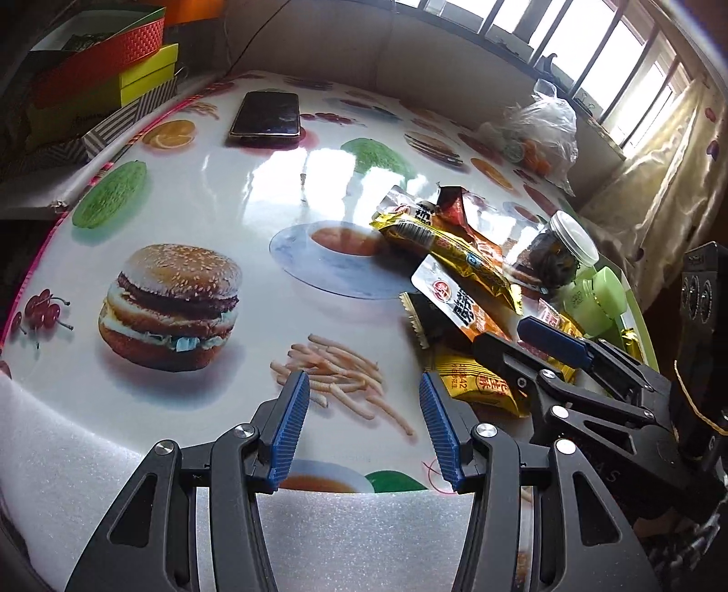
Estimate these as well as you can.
[request] If you measured from the camera, would the phone seen at (269, 114) or the plastic bag seen at (542, 132) be closer? Tell me briefly.
[reply] Pretty sure it's the phone.
[request] what is distance of point (347, 359) to the camera
Tell me briefly.
[reply] Point (347, 359) sits about 15.3 cm away.
[request] Which is farther from the spot the photo was taken from, point (202, 504) or point (428, 499)? Tell me briefly.
[reply] The farther one is point (428, 499).
[request] How much distance separates the camera from point (542, 444)? Tell me briefly.
[reply] 8.2 cm or so.
